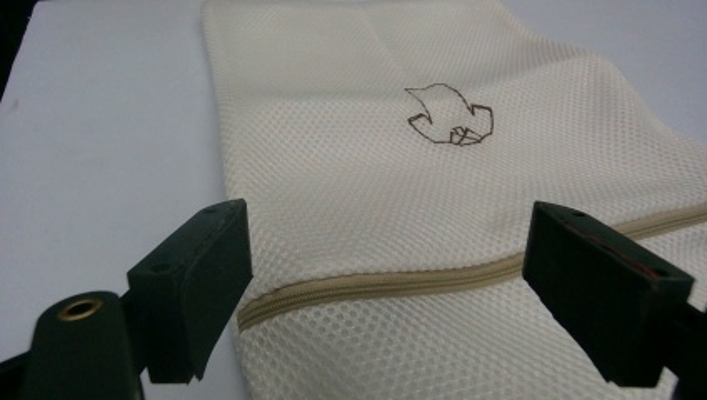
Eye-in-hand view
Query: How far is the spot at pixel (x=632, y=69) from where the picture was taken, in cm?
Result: 32.7 cm
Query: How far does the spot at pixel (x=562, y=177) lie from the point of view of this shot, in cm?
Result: 22.9 cm
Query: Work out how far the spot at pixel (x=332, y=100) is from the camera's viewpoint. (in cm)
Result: 25.7 cm
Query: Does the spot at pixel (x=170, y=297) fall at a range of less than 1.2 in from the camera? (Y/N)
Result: N
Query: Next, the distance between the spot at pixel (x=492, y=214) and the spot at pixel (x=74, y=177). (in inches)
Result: 9.3 in
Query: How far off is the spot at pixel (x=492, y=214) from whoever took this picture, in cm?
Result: 20.5 cm
